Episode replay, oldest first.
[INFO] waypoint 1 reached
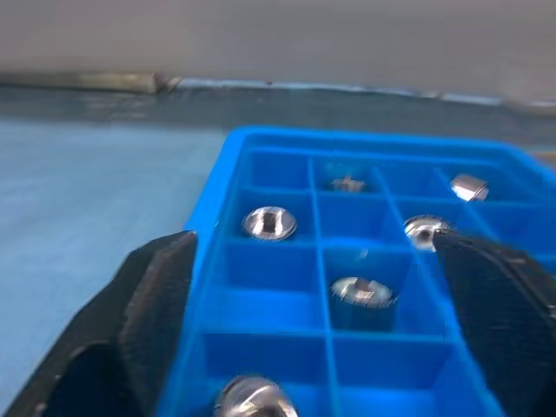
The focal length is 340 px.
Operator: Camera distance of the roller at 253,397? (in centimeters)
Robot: 11.7 cm.
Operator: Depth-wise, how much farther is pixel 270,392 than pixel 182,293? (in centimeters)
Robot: 3.4 cm.
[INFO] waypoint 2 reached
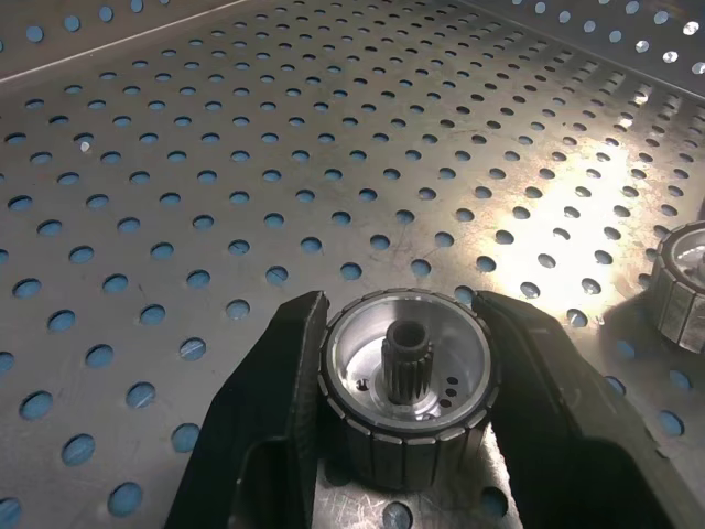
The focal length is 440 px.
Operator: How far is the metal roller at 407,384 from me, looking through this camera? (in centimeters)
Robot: 9.0 cm.
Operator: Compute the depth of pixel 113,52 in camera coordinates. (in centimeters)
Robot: 19.4 cm.
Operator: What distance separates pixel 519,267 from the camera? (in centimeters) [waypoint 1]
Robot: 7.0 cm.
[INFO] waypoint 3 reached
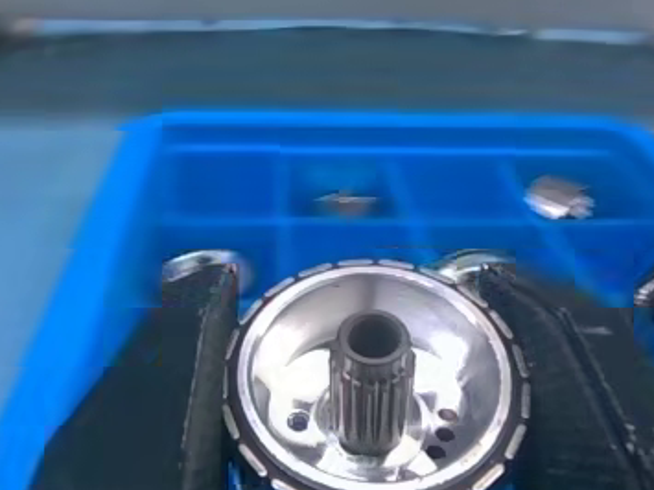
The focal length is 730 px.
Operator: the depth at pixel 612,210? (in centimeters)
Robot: 33.4 cm.
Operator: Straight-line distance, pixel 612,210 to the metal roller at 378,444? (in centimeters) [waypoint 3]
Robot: 28.4 cm.
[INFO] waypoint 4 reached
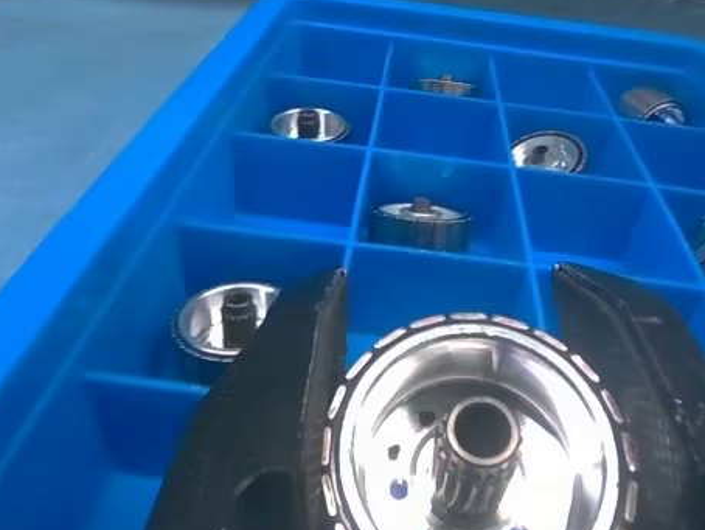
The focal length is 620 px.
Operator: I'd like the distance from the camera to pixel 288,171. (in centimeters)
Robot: 23.3 cm.
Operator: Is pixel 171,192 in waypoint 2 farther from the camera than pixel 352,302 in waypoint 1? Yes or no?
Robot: No.
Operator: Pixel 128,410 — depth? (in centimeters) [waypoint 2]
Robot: 9.9 cm.
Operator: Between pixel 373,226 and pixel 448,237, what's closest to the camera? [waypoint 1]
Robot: Pixel 448,237.
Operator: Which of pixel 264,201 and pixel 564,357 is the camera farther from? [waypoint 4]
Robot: Pixel 264,201.
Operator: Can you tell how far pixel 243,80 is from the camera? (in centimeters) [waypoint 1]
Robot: 57.2 cm.
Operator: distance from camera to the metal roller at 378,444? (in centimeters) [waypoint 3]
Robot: 8.0 cm.
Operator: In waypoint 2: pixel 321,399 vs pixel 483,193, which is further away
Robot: Pixel 483,193.
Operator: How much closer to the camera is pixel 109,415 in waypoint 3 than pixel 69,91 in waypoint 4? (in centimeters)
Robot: 25.6 cm.
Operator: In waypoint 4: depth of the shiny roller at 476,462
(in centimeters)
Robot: 7.0 cm.
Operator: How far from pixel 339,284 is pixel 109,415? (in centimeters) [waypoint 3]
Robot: 3.5 cm.
